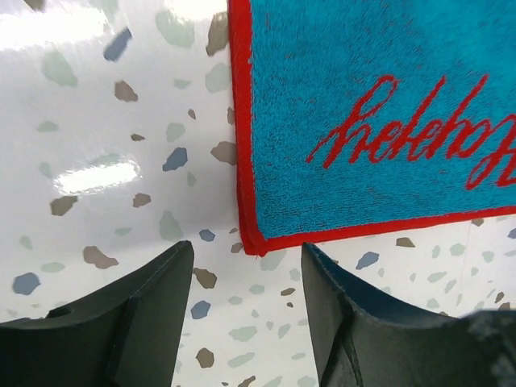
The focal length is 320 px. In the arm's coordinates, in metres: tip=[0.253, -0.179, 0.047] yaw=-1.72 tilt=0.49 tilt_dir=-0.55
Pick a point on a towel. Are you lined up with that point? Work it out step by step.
Towel: at (375, 105)
Going straight down, the gripper lands at: (234, 212)
Error right in the picture ~ 0.079 m
Error up in the picture ~ 0.060 m
Picture right, in the arm's axes = (cos(yaw), sin(yaw)) = (cos(-1.72), sin(-1.72)) = (-0.149, -0.989)
Picture up, in the arm's axes = (-sin(yaw), cos(yaw)) = (0.989, -0.149)
Move = error right * picture right + error up * picture up = 0.079 * (-0.149, -0.989) + 0.060 * (0.989, -0.149) = (0.048, -0.087) m
New position = tip + move = (0.253, -0.179) + (0.048, -0.087) = (0.301, -0.266) m
Length of the move = sqrt(0.048**2 + (-0.087)**2) = 0.099 m
Lined up (within 0.02 m)? 0.099 >= 0.02, so no
